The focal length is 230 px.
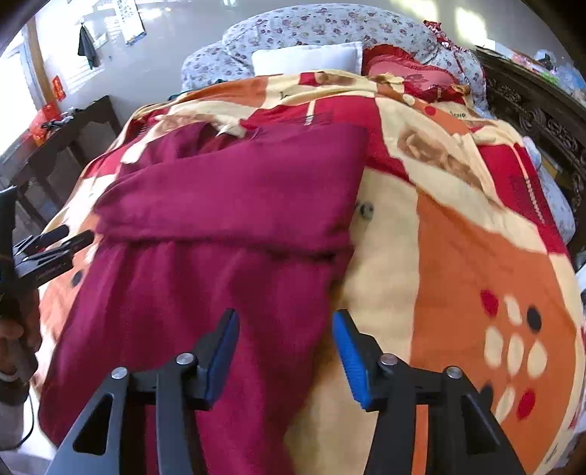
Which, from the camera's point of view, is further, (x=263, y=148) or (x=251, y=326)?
(x=263, y=148)

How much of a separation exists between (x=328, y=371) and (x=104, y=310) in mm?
240

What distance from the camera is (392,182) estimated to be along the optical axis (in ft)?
0.744

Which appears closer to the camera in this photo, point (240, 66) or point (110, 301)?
point (110, 301)

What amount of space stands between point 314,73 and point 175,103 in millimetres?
377

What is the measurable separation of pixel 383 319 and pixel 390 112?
1.213 ft

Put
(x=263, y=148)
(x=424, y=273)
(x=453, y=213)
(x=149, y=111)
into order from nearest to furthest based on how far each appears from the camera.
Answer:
(x=424, y=273) → (x=453, y=213) → (x=263, y=148) → (x=149, y=111)

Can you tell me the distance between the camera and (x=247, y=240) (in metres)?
0.211

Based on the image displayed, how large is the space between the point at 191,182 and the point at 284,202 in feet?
0.432

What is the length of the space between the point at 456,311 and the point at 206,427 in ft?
0.750

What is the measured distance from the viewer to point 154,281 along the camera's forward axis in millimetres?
207

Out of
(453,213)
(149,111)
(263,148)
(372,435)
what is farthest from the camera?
(149,111)

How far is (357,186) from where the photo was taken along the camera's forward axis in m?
0.204

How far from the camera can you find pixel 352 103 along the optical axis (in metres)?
0.367

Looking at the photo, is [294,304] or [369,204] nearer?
[294,304]

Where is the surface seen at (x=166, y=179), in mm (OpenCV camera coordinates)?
(-173, -84, 279)

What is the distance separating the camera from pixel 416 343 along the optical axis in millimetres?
151

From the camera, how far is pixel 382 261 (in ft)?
0.626

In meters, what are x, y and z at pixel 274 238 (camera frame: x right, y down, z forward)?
(-0.016, 0.001, 0.204)

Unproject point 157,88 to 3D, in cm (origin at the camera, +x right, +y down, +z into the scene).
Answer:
(-88.5, -102.3, 111.3)

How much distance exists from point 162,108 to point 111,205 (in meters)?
0.402

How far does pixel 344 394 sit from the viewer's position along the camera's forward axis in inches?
5.30

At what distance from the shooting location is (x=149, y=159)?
1.050ft
